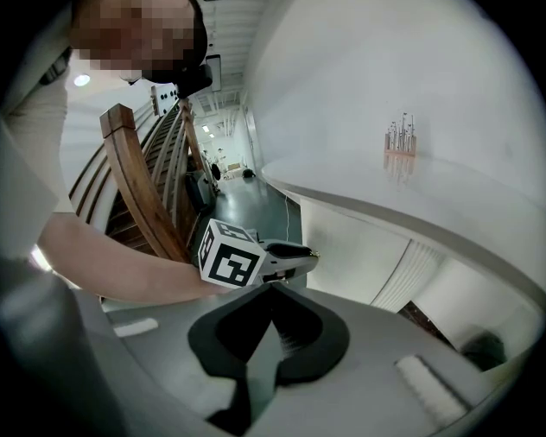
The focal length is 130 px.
[request] Please compute the straight-line distance between point [156, 206] and point [230, 263]. [cm] Just the number.
[reply] 83.7
[request] Tell me the distance between point [225, 139] and point [171, 181]. [cm] Just the number.
[reply] 426.9
[request] how much farther is point [299, 151] compared to point [167, 221]
[cm] Just the number.
[reply] 45.5
